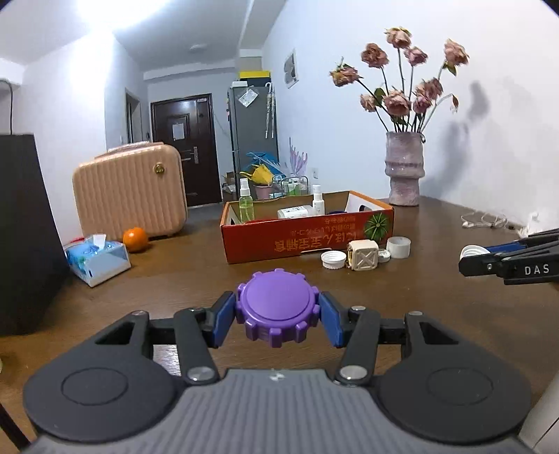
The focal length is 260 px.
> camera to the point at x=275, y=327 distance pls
about 13 cm
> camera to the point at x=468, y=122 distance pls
about 64 cm
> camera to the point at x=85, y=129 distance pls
about 211 cm
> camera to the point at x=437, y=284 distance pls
about 33 cm
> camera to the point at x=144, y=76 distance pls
about 368 cm
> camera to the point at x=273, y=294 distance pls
about 14 cm
